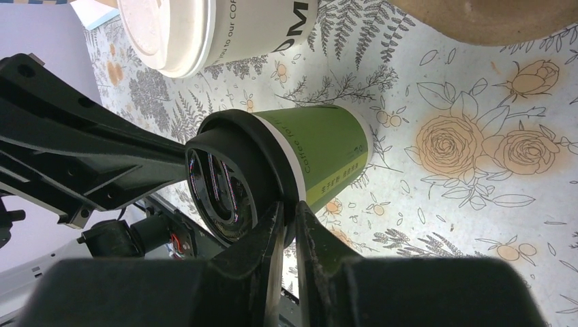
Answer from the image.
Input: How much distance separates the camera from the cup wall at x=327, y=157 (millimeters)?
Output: Roughly 174mm from the viewpoint.
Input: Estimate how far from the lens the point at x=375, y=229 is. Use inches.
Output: The point at x=375, y=229 sits about 9.9in away.
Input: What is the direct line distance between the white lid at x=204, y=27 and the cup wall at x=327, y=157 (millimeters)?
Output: Around 96mm, point to point.
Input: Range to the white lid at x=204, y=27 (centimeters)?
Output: Around 15.1cm.
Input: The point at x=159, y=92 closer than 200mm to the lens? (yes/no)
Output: no
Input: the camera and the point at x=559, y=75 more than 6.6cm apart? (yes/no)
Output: yes
